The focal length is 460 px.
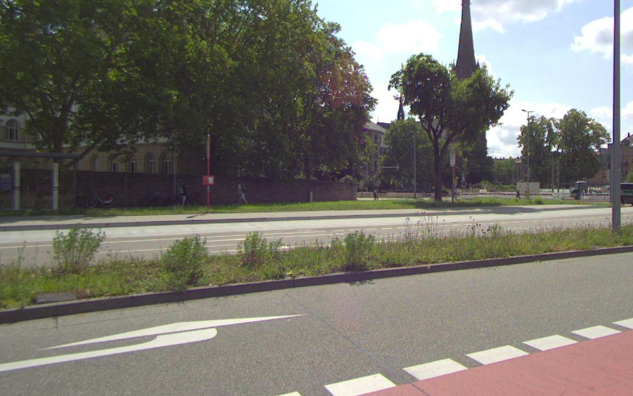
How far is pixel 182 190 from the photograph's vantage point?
108 feet

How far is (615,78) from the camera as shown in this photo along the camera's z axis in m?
11.4

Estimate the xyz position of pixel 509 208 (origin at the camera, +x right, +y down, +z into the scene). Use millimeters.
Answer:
(11538, 602, 26275)

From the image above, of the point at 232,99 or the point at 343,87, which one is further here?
the point at 343,87

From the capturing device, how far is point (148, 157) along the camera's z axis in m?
53.1

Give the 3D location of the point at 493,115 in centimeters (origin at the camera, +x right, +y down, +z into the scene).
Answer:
(1266, -568, 3136)

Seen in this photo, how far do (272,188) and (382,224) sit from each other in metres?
27.8

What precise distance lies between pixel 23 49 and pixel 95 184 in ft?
33.8

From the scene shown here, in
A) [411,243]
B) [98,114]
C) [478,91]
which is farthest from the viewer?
[478,91]

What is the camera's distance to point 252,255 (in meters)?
7.42

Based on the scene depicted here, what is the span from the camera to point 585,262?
7985mm

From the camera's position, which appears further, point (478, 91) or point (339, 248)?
point (478, 91)

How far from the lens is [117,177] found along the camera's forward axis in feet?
104

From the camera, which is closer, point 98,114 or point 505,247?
point 505,247

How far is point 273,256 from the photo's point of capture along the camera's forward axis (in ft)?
25.0

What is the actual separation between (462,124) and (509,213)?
12531 mm

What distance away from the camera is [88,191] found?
30.3 metres

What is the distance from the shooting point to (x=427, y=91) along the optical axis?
32.6 m

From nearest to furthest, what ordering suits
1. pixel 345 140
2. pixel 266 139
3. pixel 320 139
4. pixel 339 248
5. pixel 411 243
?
pixel 339 248, pixel 411 243, pixel 266 139, pixel 320 139, pixel 345 140

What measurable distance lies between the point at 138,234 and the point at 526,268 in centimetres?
1135

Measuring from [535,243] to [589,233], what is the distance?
228 centimetres

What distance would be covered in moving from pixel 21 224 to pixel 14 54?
29.5ft

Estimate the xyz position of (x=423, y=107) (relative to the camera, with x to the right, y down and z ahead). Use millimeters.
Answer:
(8167, -6623, 33925)
